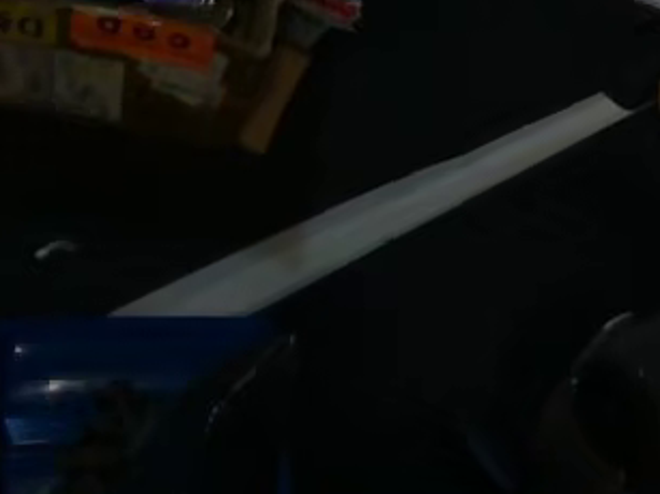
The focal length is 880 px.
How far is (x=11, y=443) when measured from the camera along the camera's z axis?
2.121 ft

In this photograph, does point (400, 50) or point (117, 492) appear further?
point (400, 50)

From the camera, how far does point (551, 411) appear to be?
0.570 metres

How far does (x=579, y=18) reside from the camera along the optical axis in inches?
35.25

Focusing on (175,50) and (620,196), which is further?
(620,196)

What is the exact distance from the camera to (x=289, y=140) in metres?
0.764

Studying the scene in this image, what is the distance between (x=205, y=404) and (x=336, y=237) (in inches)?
26.02

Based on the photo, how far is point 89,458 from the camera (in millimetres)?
625

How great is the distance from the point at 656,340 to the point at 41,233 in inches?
17.95

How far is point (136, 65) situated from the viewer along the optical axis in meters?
0.653

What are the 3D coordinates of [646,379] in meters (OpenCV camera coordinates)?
(0.169, 0.072, 0.458)

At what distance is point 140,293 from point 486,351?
0.946 feet

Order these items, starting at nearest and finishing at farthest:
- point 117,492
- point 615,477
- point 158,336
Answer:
point 117,492
point 615,477
point 158,336

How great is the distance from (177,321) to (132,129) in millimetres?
161

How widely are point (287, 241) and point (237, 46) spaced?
0.587 feet

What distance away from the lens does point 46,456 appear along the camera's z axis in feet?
2.111

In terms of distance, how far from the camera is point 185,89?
67.6 cm

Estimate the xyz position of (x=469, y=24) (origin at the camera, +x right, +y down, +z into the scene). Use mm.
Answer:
(136, -219, 853)

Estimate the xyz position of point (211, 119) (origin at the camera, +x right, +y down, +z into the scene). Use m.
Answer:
(-0.092, -0.100, 0.710)

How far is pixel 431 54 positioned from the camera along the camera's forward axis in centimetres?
83.0

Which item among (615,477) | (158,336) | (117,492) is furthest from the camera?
(158,336)

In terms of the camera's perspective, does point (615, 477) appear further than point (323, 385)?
No

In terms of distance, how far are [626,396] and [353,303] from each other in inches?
11.90
